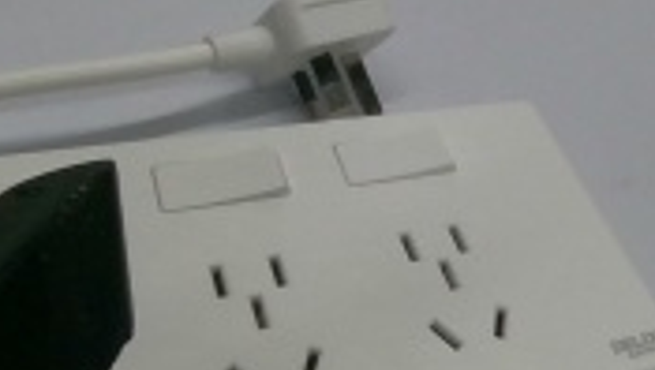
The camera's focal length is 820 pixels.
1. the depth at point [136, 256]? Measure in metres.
Approximately 0.175 metres
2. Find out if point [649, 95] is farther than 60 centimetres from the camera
No
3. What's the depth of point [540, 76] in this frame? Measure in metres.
Approximately 0.276 metres
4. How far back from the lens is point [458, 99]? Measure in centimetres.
Approximately 26.2 centimetres
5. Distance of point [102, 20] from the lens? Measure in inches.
Approximately 10.1 inches
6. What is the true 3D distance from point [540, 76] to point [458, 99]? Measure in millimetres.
Approximately 36 millimetres
